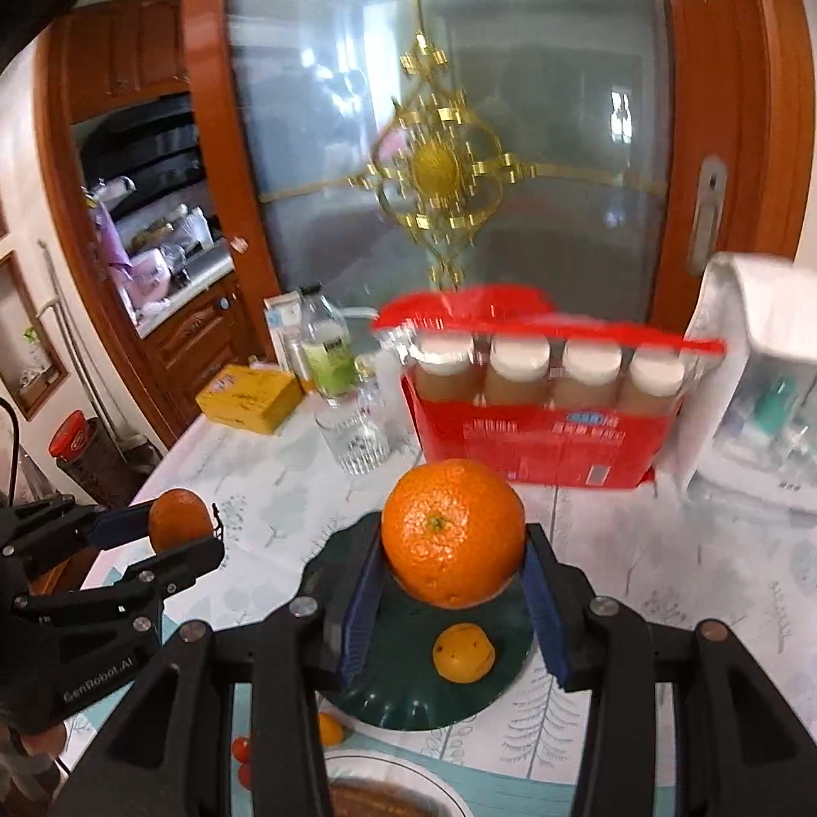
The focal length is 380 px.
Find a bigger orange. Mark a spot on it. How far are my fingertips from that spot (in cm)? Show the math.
Where the fingertips would meet: pixel (455, 538), depth ≈ 12.9 cm
Bigger orange: pixel (452, 517), depth ≈ 10.6 cm
Ahead = object depth - fingertip depth = 10.6 - 12.9 = -2.3 cm
Right of the fingertips ≈ -0.1 cm
Down from the fingertips ≈ -1.3 cm
Total distance = √(ahead² + right² + down²) = √((-2.3)² + (-0.1)² + (-1.3)²) = 2.6 cm
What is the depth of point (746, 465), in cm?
31.3
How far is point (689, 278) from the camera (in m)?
0.404
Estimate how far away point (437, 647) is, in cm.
29.1
